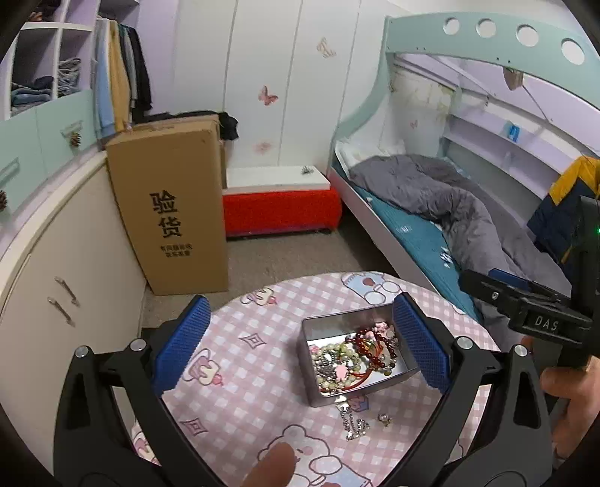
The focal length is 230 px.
Depth of pixel (278, 264) from the viewer? [metres]
Answer: about 1.34 m
Of pixel (136, 335) and pixel (299, 242), which sits deeper in the scene?
Answer: pixel (299, 242)
Please report the distance between the lens and pixel (424, 119). [metres]
Answer: about 1.60 m
What is the distance between the camera and pixel (428, 203)? [metres]
Answer: about 1.09 m
Next: pixel (413, 217) or pixel (295, 162), which is closer to the camera?
Answer: pixel (413, 217)
